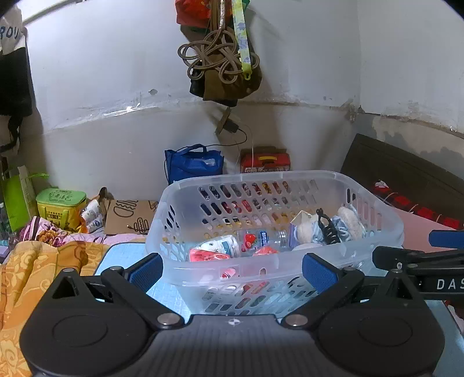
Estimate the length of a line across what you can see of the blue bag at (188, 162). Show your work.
Physical size ≈ 24.8 cm
Edges: (166, 167), (223, 156)
Size in the image = √((223 − 166)² + (167 − 156)²) = 58 px
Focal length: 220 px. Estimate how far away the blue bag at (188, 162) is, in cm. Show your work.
Distance = focal length × physical size ÷ size in the image = 220 × 24.8 ÷ 58 = 94.1 cm
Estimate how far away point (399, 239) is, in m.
0.17
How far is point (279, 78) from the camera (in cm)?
89.7
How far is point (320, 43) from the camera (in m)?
0.83
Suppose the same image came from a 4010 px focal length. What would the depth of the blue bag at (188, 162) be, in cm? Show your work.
Distance = focal length × physical size ÷ size in the image = 4010 × 24.8 ÷ 58 = 1714.6 cm
